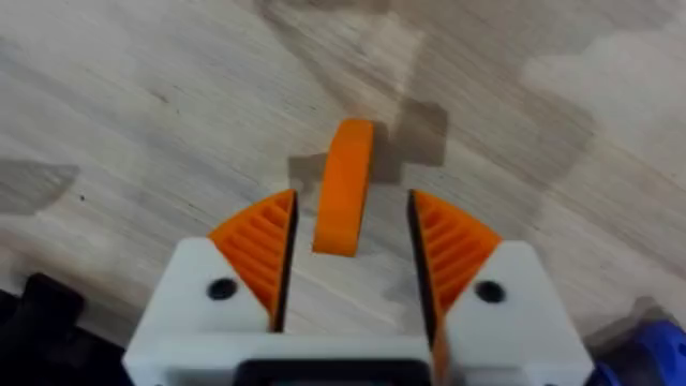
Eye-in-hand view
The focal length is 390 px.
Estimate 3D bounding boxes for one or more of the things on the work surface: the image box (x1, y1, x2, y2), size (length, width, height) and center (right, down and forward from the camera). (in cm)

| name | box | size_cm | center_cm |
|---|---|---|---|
| orange plastic block | [313, 119, 373, 256] | [4.2, 2.1, 8.8] | [0.3, -1.1, 20.6] |

